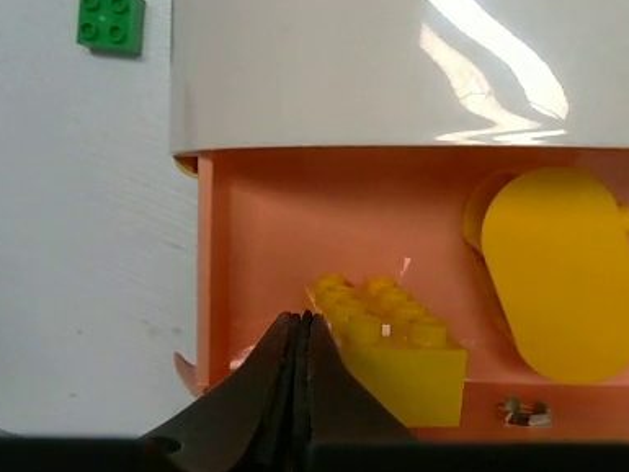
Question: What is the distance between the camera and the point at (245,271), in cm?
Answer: 20.6 cm

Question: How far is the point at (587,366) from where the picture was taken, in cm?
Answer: 17.7 cm

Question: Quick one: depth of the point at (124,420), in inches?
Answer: 16.1 in

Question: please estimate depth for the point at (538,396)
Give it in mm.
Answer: 197 mm

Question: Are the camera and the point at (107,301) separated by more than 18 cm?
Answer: yes

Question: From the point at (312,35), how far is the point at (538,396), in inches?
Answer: 5.1 in

